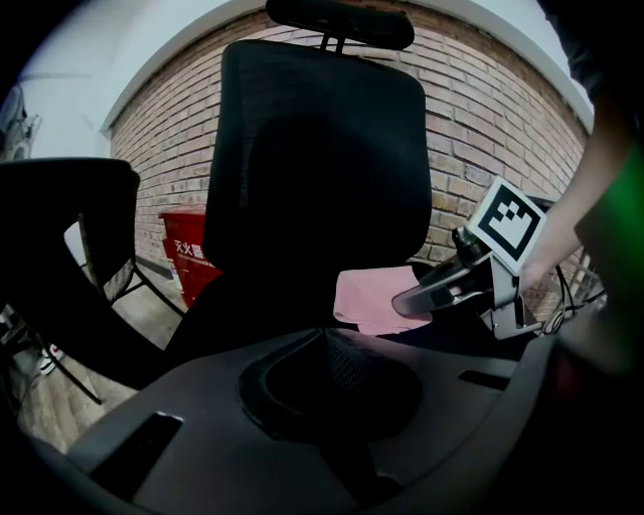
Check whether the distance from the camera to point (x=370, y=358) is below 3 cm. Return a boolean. False
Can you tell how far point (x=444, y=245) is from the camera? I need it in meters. 0.452 m
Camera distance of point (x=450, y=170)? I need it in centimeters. 35.7 cm
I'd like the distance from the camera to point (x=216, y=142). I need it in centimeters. 18.1 cm
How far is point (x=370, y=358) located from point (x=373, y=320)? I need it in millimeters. 133 mm
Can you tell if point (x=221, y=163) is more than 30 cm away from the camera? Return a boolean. False
